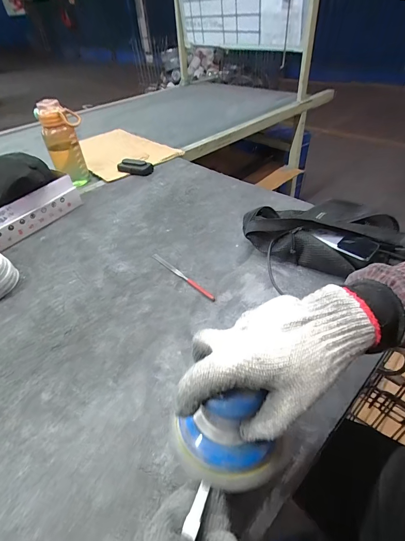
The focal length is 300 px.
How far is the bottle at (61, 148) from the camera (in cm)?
83.9
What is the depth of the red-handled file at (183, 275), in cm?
55.0
